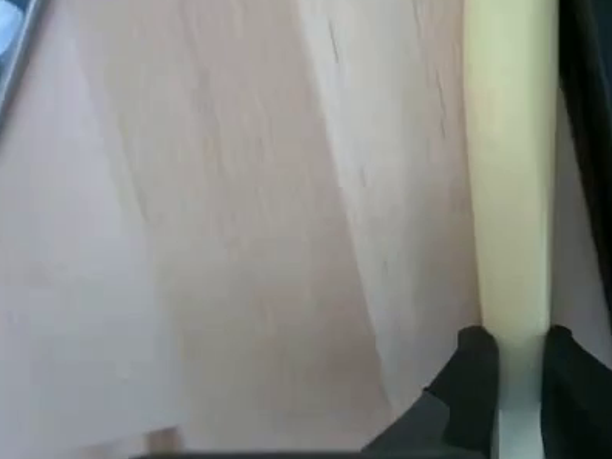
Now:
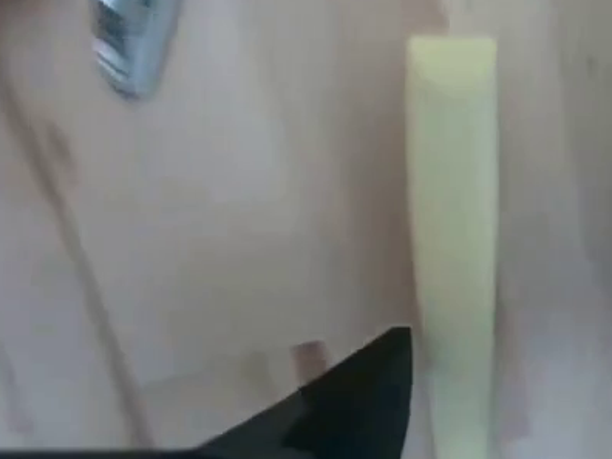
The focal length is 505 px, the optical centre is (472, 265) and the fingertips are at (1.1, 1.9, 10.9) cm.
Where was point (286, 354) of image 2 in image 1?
[139, 440]
